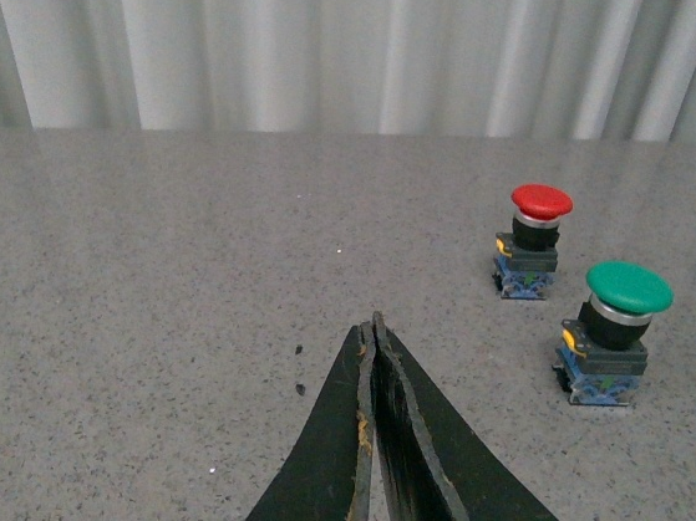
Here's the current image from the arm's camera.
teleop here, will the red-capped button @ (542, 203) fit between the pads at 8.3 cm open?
yes
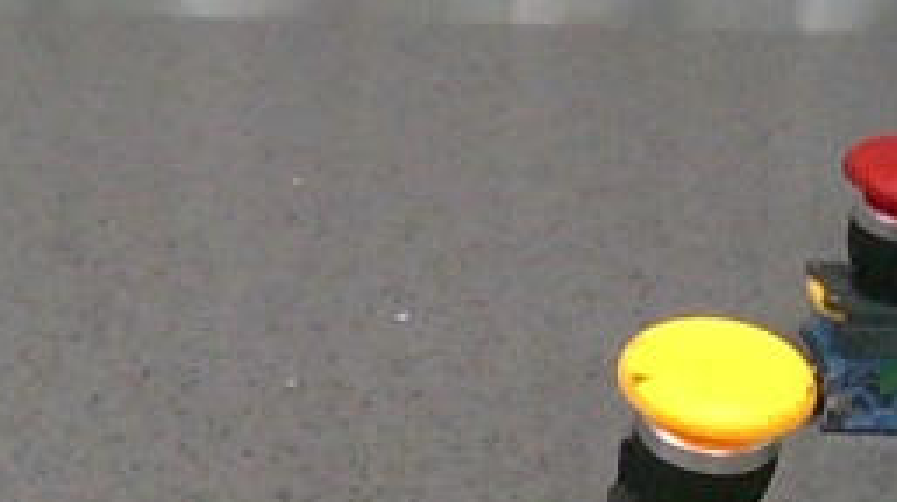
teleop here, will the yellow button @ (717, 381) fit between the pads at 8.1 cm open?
yes
